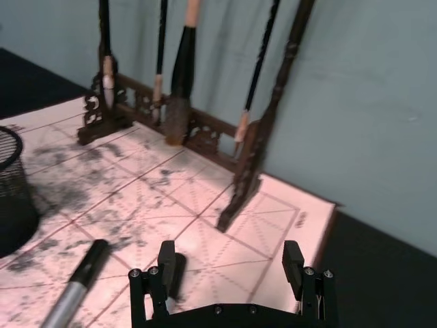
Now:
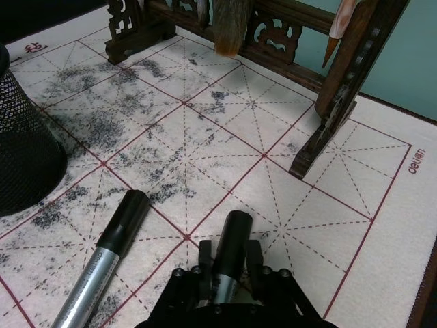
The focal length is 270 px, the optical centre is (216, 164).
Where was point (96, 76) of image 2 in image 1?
[67, 153]
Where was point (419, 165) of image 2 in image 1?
[304, 222]
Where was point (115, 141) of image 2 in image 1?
[83, 204]
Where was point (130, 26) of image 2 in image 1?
[99, 118]
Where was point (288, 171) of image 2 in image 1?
[215, 226]
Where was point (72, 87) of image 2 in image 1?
[46, 162]
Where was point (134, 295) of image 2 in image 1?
[96, 320]
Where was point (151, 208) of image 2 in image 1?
[109, 255]
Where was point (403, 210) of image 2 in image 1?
hidden
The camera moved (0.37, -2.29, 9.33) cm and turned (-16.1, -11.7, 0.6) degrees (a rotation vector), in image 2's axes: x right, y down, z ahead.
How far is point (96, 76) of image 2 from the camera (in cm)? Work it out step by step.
In image 1: (67, 153)
Lens distortion: small
Corrected for the turn = (67, 153) rotated by (16.1, 11.7, -0.6) degrees = (127, 79)
Parallax in x = 127 - 96 = 31 px
Pixels from centre = 127 - 216 = -89 px
Depth = (focal length * move right - pixels from centre * move ahead) / parallax = (270 * 0.37 - (-89) * 9.33) / 31 = (99.9 - (-830.37)) / 31 = 930.27 / 31 = 30.0 cm
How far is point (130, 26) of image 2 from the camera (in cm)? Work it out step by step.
In image 1: (99, 118)
Lens distortion: small
Corrected for the turn = (99, 118) rotated by (16.1, 11.7, -0.6) degrees = (152, 41)
Parallax in x = 152 - 130 = 22 px
Pixels from centre = 152 - 216 = -64 px
Depth = (focal length * move right - pixels from centre * move ahead) / parallax = (270 * 0.37 - (-64) * 9.33) / 22 = (99.9 - (-597.12)) / 22 = 697.02 / 22 = 31.7 cm
